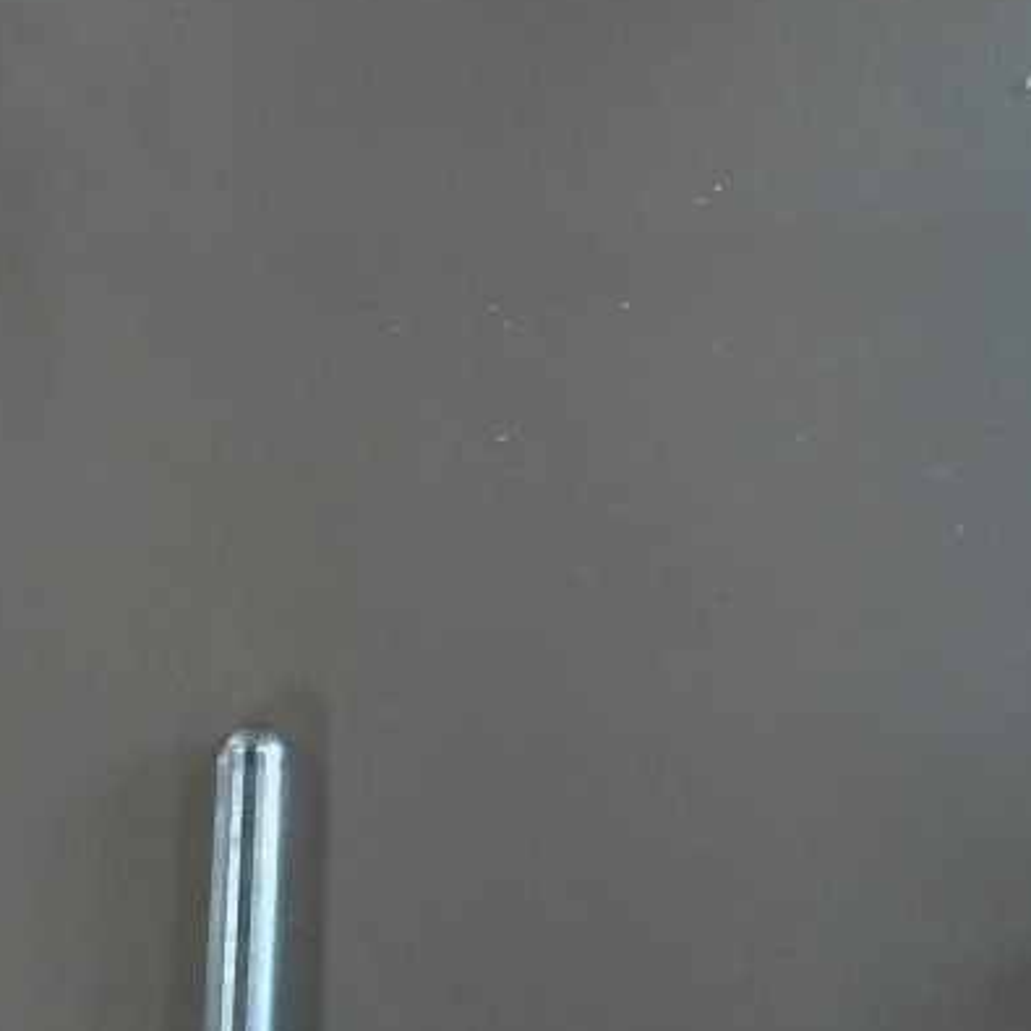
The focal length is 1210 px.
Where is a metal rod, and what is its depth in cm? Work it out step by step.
Pixel: (251, 771)
Endpoints: (206, 969), (282, 973)
Apparent size = sqrt((282 - 206)^2 + (973 - 969)^2) = 76 px
Physical size: about 2.4 cm
Depth = focal length * physical size / apparent size = 1210 * 2.4 / 76 = 38.2 cm
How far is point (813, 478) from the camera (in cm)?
39.9
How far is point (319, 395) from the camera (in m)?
0.397
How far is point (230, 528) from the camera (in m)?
0.396
